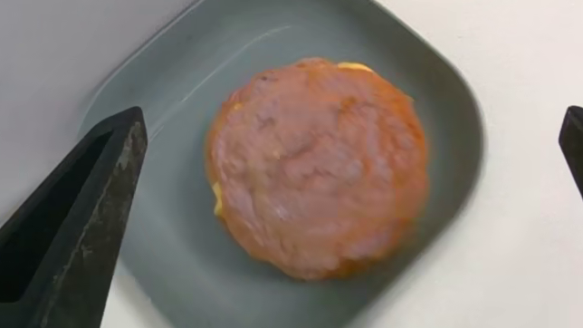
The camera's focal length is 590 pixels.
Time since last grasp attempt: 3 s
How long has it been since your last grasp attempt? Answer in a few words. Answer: 3 seconds
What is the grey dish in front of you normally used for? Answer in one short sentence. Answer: It is normally used for holding or serving food.
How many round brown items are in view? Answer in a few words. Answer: Just one.
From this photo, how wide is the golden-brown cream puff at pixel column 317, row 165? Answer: 7.1 cm
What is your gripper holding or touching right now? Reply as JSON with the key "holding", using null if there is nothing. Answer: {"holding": null}
